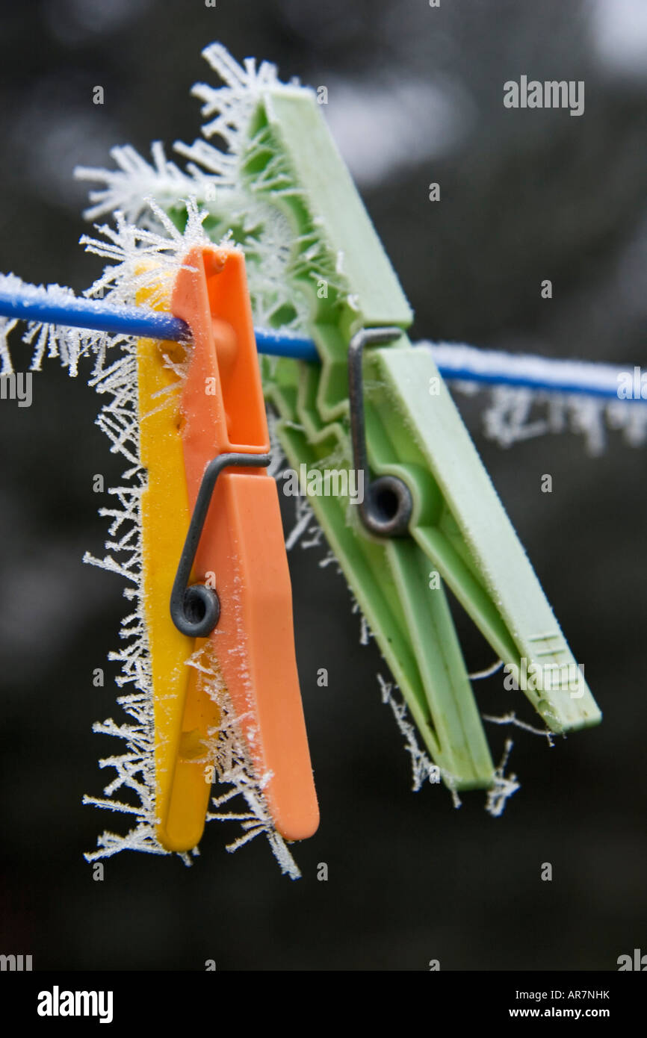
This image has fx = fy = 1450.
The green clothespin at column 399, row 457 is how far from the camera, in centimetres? 17.6 centimetres
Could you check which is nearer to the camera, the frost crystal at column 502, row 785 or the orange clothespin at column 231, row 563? the orange clothespin
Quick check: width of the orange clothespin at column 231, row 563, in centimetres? 1.1 centimetres
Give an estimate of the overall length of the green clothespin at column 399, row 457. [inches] 3.5 inches
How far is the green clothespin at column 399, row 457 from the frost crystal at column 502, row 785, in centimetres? 4.1 centimetres
